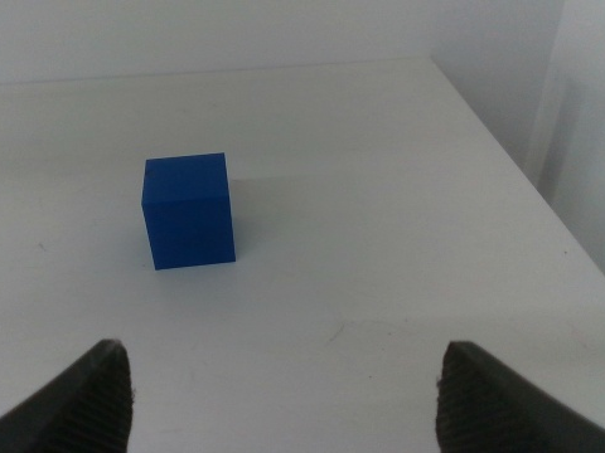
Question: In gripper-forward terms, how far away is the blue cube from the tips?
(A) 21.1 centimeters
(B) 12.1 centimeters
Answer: (A) 21.1 centimeters

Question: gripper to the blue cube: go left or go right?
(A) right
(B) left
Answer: (B) left

